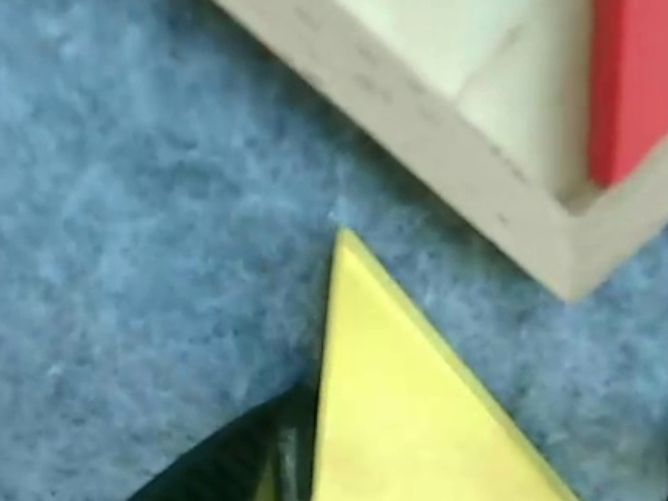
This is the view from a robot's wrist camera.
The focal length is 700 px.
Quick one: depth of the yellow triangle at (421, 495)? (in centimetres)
roughly 11 centimeters
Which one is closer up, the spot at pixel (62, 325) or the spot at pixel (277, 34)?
the spot at pixel (277, 34)
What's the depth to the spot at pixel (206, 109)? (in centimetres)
roughly 10 centimeters
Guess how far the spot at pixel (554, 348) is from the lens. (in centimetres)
roughly 11 centimeters
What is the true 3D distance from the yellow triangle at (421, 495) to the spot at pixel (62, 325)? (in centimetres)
roughly 6 centimeters
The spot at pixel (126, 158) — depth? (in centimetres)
roughly 10 centimeters
